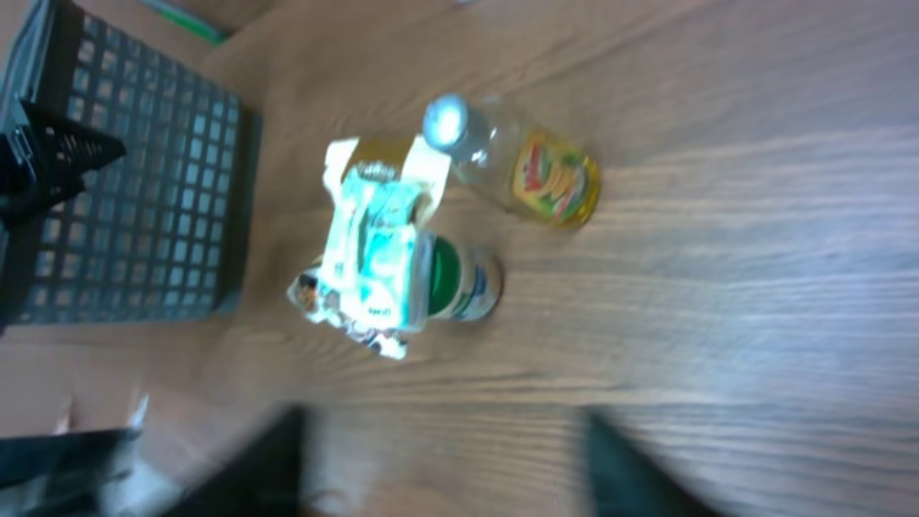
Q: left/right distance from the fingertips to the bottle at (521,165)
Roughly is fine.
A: Approximately 4 centimetres to the right.
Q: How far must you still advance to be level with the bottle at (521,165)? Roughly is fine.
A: Around 21 centimetres to go.
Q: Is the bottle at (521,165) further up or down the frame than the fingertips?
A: The bottle at (521,165) is further up in the frame.
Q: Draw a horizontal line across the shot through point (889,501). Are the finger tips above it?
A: Yes.
